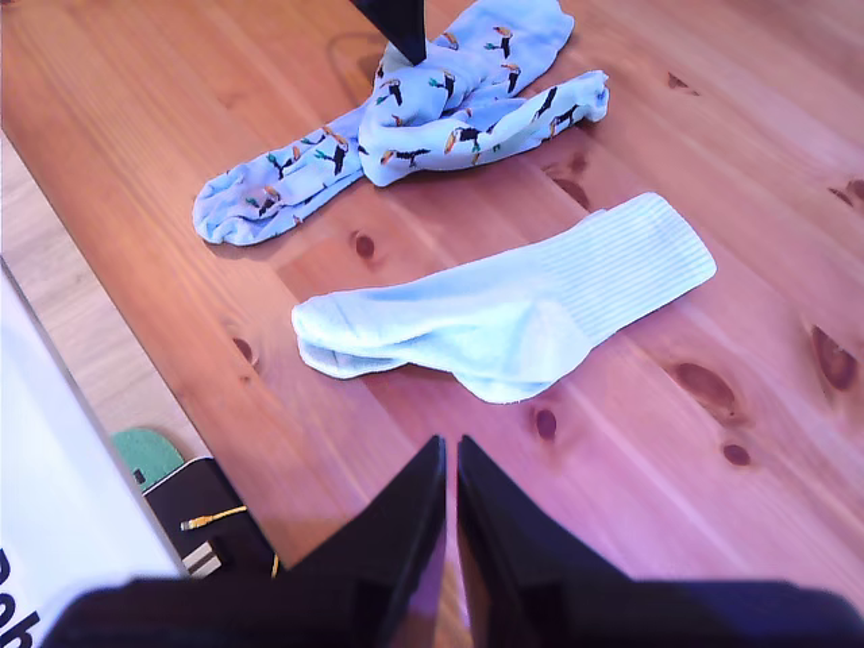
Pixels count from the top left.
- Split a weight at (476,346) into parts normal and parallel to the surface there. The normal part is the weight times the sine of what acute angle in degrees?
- 54 degrees
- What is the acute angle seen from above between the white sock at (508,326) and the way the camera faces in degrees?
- 64 degrees
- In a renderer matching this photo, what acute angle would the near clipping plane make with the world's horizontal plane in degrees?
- 27 degrees
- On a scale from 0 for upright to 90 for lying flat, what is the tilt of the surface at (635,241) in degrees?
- 76 degrees
